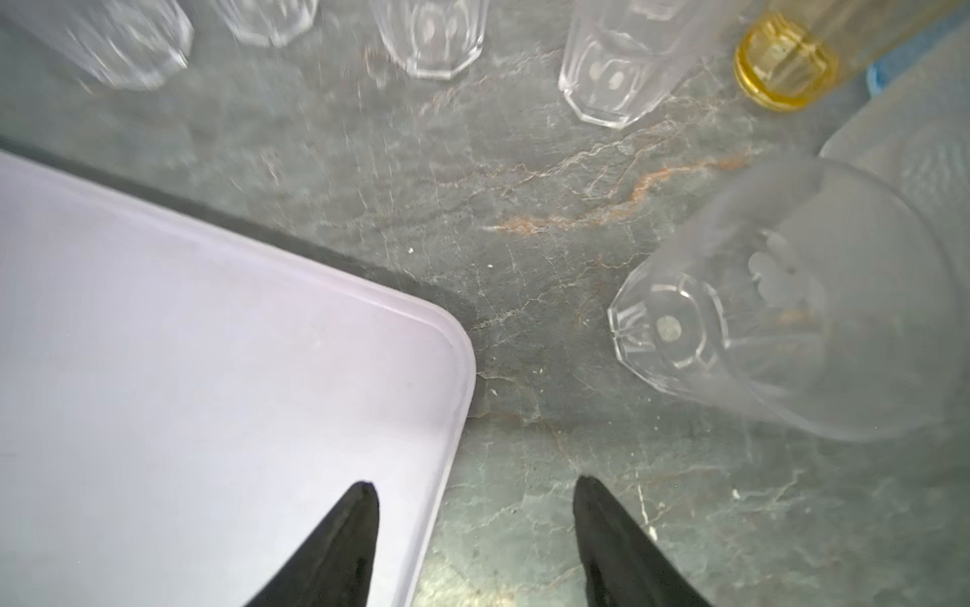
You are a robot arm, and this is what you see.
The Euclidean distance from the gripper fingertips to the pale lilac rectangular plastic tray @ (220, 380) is 15.8 cm.
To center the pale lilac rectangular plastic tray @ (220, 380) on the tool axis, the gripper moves 13.2 cm to the left and 2.8 cm down.
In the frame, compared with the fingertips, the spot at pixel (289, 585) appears lower.
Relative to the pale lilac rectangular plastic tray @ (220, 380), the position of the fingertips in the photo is lower.
